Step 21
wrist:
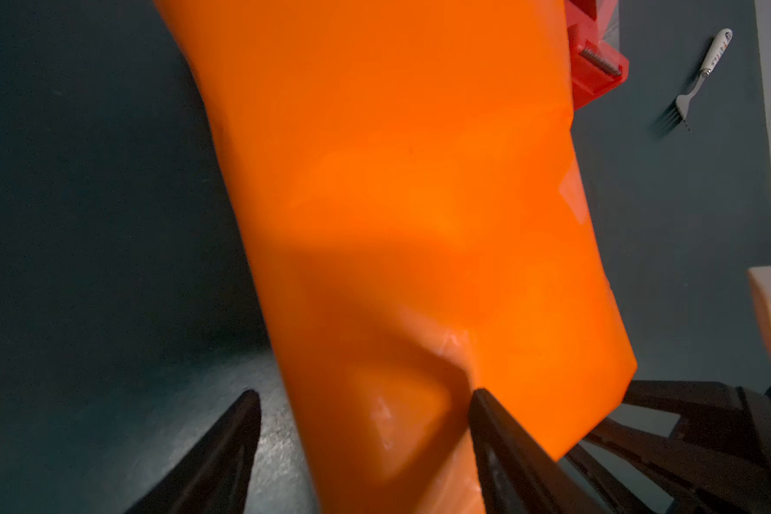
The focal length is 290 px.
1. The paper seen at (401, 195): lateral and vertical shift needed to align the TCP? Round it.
right 1 cm / up 6 cm
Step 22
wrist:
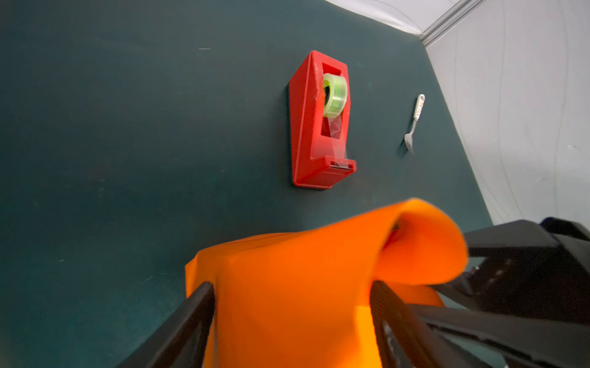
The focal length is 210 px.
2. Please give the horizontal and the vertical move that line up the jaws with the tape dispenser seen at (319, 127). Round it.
right 4 cm / up 3 cm
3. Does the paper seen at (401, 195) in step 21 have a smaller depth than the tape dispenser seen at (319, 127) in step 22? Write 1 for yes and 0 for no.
1
